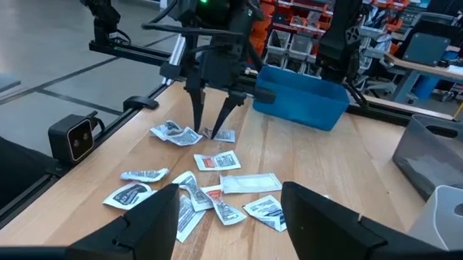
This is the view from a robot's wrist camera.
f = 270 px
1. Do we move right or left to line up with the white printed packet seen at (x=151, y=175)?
left
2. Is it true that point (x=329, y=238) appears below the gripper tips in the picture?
yep
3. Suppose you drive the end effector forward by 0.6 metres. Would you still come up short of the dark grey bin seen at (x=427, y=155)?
nope
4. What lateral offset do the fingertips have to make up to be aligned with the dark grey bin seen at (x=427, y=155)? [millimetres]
right 319 millimetres
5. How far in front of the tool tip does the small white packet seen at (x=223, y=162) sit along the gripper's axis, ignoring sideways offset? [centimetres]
26 centimetres
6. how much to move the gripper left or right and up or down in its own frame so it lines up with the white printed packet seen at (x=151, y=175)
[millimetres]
left 78 millimetres and down 95 millimetres
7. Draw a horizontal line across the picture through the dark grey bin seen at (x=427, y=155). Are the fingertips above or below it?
below
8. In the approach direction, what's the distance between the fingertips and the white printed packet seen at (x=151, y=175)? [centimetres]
20 centimetres
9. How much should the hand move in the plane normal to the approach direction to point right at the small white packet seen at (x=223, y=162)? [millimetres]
right 15 millimetres and down 101 millimetres
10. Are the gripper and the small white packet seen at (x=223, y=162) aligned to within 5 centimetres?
nope
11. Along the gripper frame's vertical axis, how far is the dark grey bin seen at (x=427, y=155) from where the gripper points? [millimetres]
down 95 millimetres
